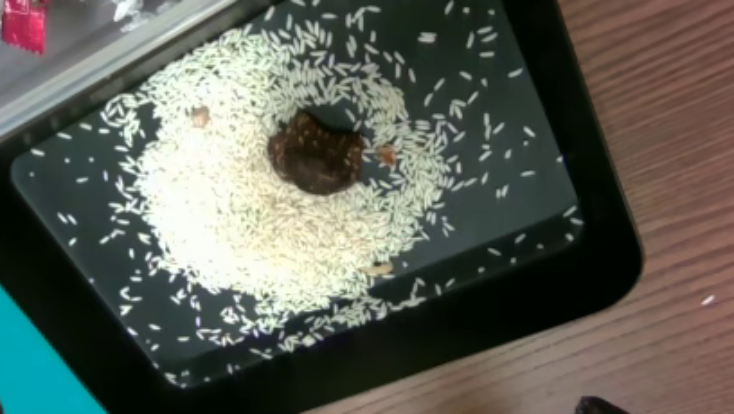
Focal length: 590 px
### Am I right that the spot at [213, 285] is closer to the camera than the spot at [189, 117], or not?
No

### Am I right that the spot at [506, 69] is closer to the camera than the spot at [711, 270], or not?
Yes

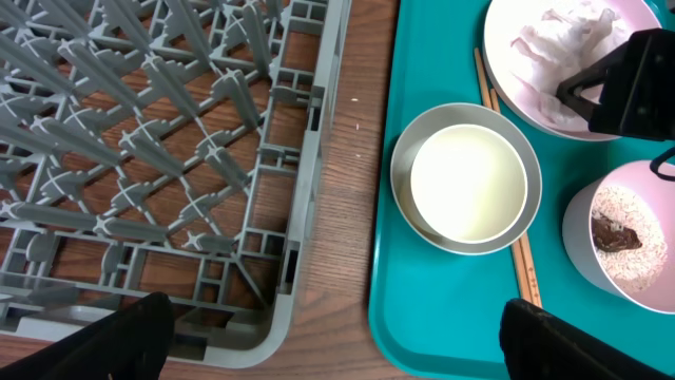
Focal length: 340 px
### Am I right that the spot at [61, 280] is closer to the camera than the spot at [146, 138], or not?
No

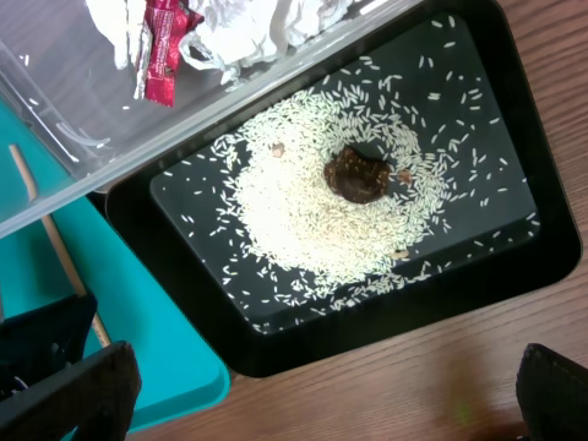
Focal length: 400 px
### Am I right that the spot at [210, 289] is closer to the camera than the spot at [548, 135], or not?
No

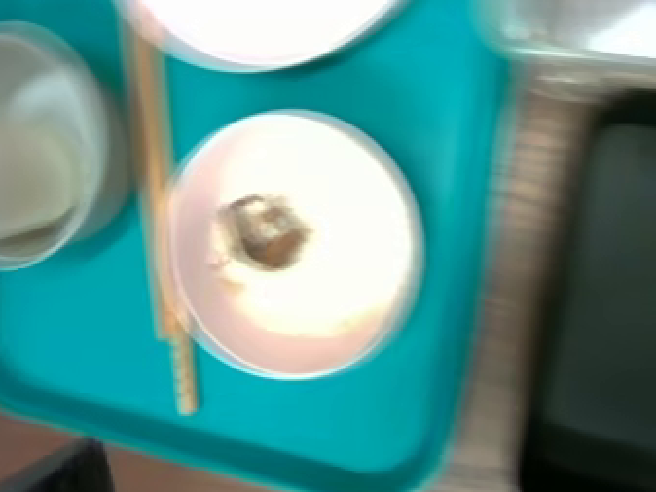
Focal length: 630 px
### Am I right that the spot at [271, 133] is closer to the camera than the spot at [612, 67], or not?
No

